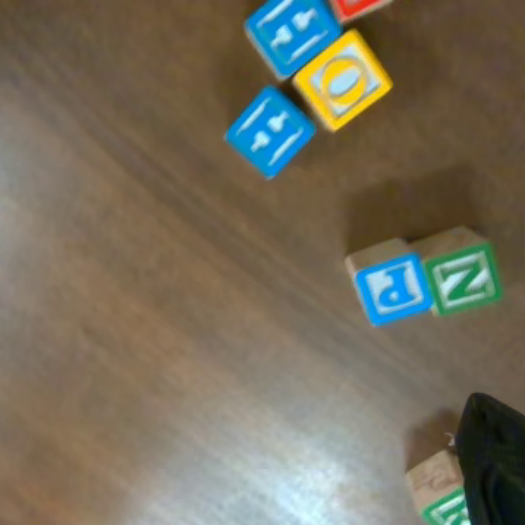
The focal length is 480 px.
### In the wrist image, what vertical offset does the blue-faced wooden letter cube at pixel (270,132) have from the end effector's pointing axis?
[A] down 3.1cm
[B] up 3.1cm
[B] up 3.1cm

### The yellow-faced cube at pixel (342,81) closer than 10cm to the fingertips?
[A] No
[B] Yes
[A] No

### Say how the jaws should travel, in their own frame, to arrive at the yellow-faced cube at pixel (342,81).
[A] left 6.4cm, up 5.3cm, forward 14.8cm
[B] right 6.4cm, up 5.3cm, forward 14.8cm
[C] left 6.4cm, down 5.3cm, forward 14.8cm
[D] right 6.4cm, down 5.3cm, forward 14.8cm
[B] right 6.4cm, up 5.3cm, forward 14.8cm

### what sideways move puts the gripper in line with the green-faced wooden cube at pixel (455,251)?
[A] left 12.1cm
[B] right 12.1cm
[B] right 12.1cm

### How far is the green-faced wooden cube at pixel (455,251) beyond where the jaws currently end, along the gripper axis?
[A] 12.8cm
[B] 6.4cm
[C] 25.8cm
[A] 12.8cm

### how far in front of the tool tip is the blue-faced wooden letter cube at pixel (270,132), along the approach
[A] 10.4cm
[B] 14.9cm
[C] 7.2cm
[B] 14.9cm

